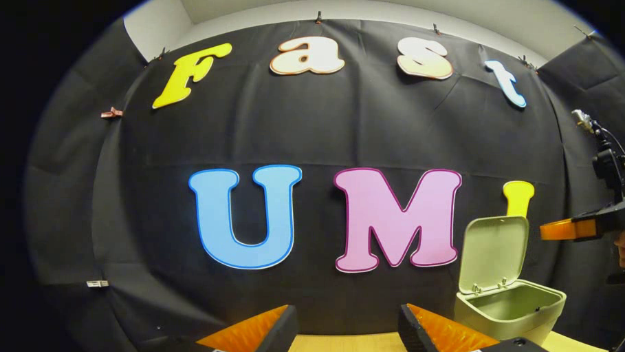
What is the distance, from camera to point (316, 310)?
54.1cm

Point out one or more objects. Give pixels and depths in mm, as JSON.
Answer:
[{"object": "pale green garbage bin", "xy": [511, 311], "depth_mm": 264}]

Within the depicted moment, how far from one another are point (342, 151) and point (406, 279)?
1.458ft

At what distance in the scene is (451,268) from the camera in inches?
19.58

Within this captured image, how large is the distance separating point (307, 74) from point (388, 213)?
52.6 centimetres

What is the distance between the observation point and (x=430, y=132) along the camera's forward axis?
0.564 m

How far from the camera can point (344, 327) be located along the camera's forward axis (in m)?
0.528

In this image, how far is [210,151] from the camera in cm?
59.8

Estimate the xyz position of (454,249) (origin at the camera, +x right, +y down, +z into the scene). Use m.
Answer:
(0.400, 0.227, 0.498)

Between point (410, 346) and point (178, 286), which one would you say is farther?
point (178, 286)

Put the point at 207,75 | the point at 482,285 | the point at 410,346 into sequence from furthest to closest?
the point at 207,75, the point at 482,285, the point at 410,346

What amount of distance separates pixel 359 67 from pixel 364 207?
0.498 metres

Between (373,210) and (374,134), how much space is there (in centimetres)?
23.4

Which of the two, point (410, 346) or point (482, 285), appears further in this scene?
point (482, 285)

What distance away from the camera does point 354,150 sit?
573 mm

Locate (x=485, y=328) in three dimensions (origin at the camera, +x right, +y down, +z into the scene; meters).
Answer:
(0.268, 0.265, 0.182)

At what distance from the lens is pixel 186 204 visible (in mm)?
584

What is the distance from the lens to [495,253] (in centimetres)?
33.5
